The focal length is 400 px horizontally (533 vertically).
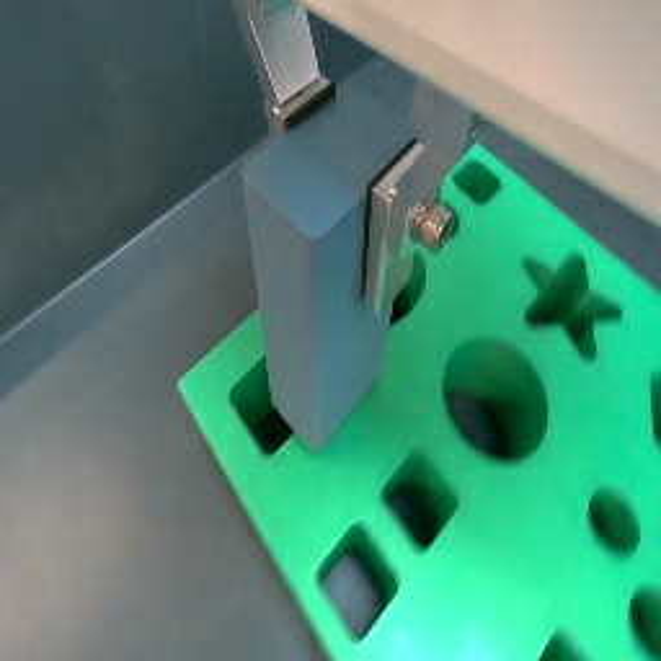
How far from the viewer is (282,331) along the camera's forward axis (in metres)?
0.15

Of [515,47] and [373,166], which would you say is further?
[373,166]

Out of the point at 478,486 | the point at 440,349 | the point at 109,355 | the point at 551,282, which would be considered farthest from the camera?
the point at 109,355

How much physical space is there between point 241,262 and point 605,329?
23.4 centimetres

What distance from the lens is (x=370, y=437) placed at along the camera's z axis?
19.4 centimetres

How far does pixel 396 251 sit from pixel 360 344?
4.4 cm

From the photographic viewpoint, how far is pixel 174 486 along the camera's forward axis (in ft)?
0.76

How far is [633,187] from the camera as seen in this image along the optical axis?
0.06 meters

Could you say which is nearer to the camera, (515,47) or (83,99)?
(515,47)

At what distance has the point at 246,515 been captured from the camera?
0.745ft

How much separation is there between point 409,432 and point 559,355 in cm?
9.0

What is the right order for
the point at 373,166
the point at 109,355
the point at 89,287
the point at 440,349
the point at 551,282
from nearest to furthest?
the point at 373,166
the point at 440,349
the point at 551,282
the point at 109,355
the point at 89,287

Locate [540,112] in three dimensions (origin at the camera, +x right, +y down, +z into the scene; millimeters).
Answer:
(37, -27, 67)

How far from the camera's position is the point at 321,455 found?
0.625 feet

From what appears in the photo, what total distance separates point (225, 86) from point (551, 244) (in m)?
0.25

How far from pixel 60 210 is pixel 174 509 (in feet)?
0.56

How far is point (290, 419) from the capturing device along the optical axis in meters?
0.19

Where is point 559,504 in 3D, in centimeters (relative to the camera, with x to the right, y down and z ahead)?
(10.7, 6.0, 18.2)

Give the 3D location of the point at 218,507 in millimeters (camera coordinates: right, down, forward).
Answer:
(-60, 76, 229)

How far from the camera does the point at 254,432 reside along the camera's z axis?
245 mm

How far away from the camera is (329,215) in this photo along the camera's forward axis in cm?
10.9

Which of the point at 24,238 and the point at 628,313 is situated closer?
the point at 628,313

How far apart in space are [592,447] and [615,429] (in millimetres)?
16
